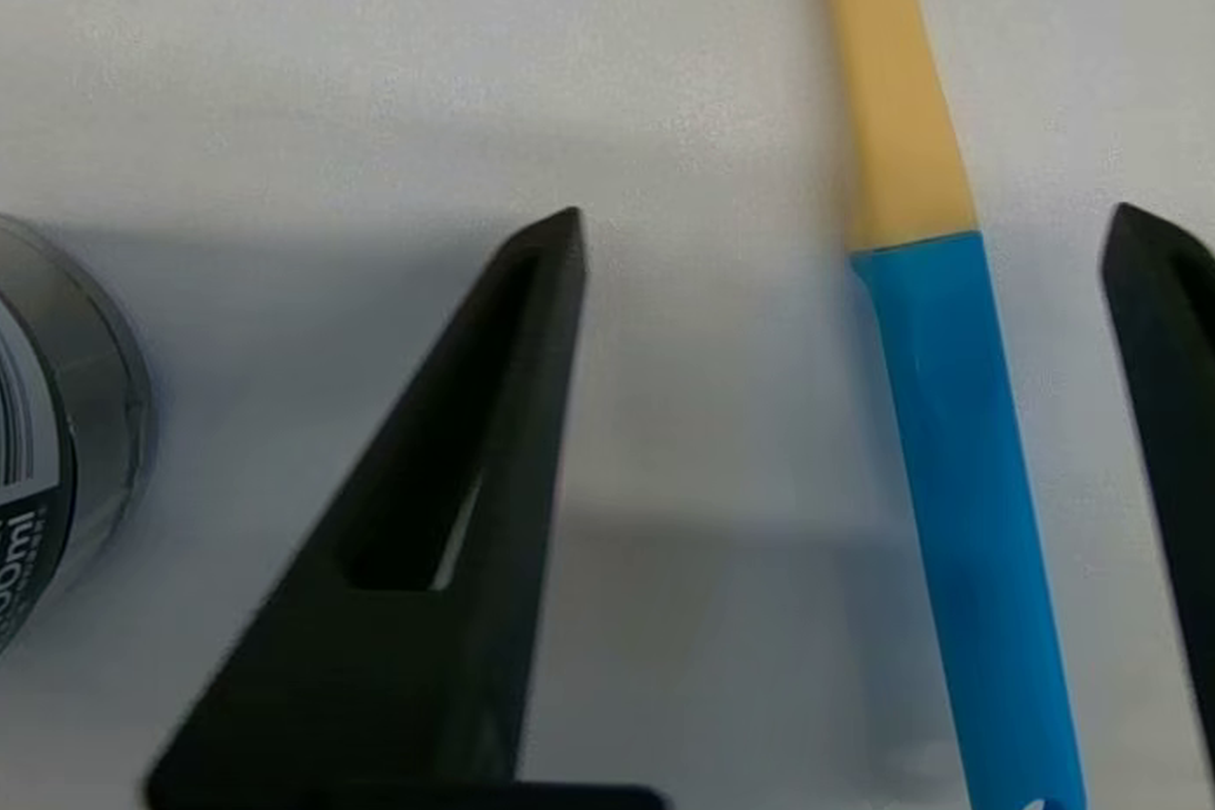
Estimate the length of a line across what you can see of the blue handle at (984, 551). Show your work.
Real size ≈ 1.3 cm
Edges: (923, 564), (1037, 540)
Size in the image = √((1037 − 923)² + (564 − 540)²) = 116 px
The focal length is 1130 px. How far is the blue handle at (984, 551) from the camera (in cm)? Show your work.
Depth = focal length × real size / size in the image = 1130 × 1.3 / 116 = 12.7 cm
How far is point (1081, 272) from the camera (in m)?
0.134
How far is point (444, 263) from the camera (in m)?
0.123
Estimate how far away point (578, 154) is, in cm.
12.4
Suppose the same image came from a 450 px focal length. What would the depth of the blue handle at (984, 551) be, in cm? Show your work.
Depth = focal length × real size / size in the image = 450 × 1.3 / 116 = 5.0 cm
